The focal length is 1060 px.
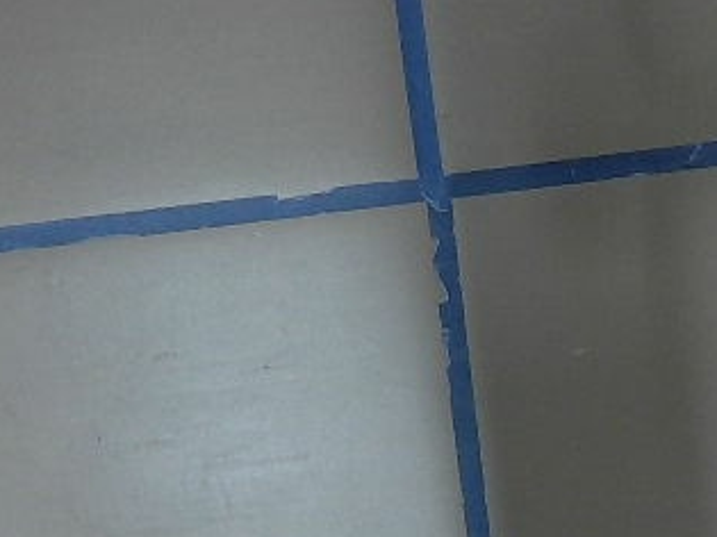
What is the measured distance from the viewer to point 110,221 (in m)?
0.435

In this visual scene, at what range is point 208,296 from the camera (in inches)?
17.21

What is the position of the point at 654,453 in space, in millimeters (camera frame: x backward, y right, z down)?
(-433, 125, 78)

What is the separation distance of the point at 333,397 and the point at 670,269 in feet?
0.487

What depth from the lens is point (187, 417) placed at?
1.461 ft

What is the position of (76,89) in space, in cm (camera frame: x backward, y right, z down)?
(-42.9, -10.9, -7.0)

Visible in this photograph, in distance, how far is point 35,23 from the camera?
426 mm

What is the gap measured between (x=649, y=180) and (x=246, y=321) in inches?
6.82

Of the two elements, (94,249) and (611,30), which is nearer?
(611,30)

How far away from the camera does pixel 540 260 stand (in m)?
0.425

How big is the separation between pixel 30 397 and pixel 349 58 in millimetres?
191

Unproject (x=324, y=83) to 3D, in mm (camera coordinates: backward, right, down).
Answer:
(-421, -13, -73)

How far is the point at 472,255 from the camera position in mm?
427

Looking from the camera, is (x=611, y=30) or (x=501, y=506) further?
(x=501, y=506)

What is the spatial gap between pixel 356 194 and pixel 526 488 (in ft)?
0.468

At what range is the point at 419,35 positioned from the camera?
0.416m

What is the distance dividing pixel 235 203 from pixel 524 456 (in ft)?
0.520

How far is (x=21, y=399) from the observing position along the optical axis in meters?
0.449

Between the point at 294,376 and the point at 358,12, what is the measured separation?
148 mm

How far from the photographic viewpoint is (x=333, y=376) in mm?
438
